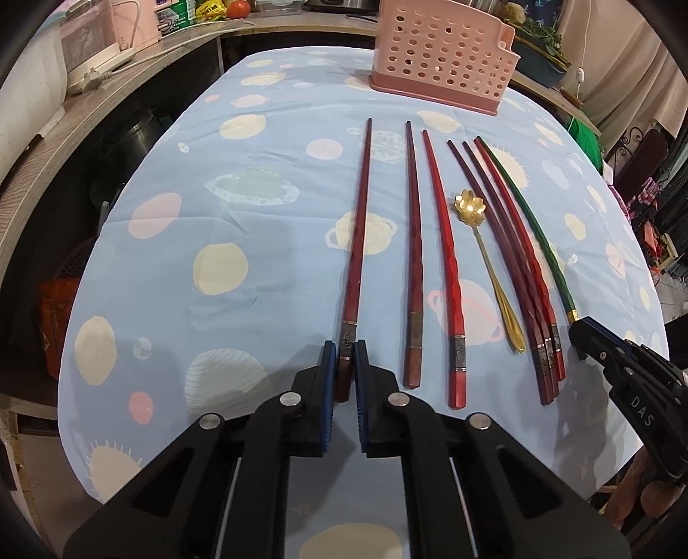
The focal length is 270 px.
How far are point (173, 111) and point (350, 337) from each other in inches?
24.90

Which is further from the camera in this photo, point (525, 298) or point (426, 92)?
point (426, 92)

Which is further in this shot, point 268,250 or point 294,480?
point 268,250

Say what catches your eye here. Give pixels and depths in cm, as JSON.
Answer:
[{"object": "worktop", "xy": [172, 267], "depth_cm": 14.0}, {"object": "gold spoon", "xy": [486, 254], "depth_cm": 16.4}]

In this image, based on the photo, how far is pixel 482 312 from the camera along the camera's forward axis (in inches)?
5.65

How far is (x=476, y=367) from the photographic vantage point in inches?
5.04

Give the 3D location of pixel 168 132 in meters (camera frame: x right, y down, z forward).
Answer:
(-0.192, -0.159, 0.207)

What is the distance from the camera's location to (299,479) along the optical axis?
97 millimetres

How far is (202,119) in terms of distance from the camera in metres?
0.216

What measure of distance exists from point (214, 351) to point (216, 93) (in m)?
0.324

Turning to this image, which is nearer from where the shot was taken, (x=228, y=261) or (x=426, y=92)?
(x=228, y=261)

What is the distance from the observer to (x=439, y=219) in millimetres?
172

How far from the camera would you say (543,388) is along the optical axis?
0.394 feet

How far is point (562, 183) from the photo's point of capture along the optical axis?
8.76 inches

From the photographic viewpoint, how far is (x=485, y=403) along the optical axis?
11.9 centimetres

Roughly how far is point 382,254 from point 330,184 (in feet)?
0.215

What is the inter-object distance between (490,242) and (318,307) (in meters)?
0.129

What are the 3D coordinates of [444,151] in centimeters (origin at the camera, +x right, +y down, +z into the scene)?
(9.2, -11.8, 21.2)
